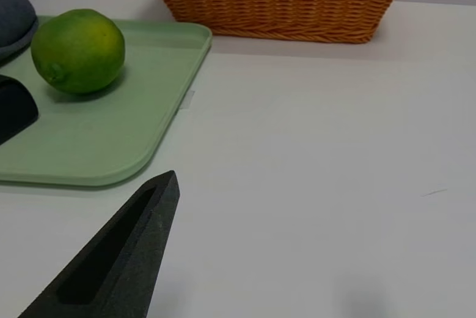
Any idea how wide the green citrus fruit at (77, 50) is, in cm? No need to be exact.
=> Roughly 7 centimetres
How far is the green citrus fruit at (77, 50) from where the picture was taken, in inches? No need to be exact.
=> Roughly 12 inches
